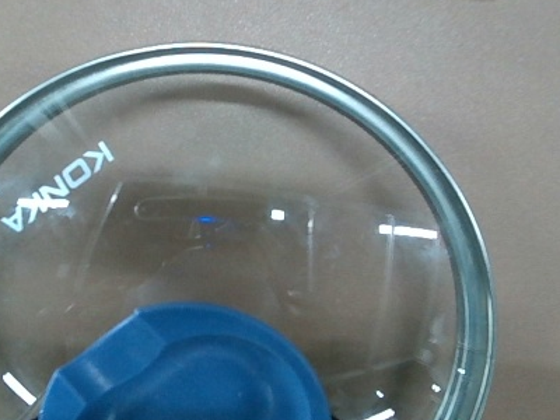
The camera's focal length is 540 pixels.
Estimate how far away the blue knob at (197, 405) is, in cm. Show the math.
Physical size ≈ 5.7 cm
Edges: (44, 405), (328, 405)
Size in the image = 328 - 44 = 284 px
Distance = focal length × physical size / size in the image = 540 × 5.7 / 284 = 10.8 cm
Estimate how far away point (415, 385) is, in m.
0.180
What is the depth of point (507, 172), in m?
0.192
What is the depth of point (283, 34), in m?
0.188
